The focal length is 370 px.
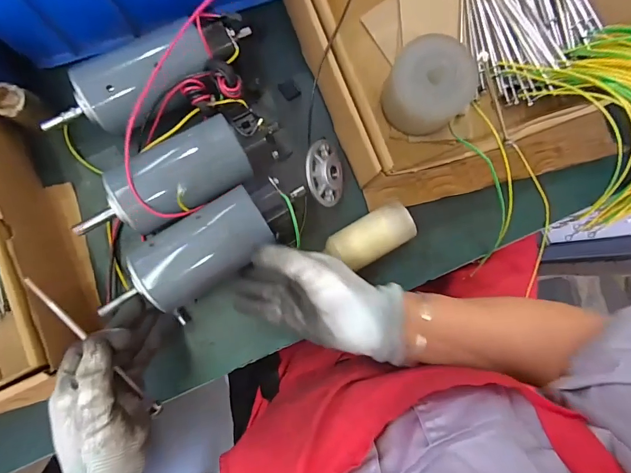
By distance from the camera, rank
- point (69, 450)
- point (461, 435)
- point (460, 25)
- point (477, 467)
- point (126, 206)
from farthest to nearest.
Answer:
point (460, 25), point (126, 206), point (69, 450), point (461, 435), point (477, 467)

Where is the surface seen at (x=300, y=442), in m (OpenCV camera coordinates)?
(-0.011, 0.146, 0.265)

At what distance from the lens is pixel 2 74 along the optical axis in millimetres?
414

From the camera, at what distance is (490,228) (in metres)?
0.45

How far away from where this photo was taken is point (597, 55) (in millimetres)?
421

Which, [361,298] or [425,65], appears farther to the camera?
[425,65]

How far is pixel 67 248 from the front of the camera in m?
0.41

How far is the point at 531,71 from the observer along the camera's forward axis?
1.429ft

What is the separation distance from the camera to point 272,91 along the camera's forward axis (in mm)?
453

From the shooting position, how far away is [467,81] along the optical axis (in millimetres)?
379

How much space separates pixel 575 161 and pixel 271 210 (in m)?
0.38

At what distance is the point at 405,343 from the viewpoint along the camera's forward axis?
30.2 centimetres

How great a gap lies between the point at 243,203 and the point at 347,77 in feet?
0.52

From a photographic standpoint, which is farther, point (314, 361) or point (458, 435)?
point (314, 361)

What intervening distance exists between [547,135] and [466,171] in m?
0.12

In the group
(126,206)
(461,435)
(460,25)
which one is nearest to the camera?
(461,435)

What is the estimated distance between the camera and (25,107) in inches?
14.57

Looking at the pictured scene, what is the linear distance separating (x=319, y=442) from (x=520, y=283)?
0.41 metres

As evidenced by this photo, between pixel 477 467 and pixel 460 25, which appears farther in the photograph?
pixel 460 25

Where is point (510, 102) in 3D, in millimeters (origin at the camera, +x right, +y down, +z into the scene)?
(233, -160, 447)

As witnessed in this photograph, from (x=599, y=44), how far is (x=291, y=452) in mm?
526

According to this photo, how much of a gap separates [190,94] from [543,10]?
17.12 inches

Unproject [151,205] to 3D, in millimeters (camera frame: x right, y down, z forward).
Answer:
(-156, -30, 358)
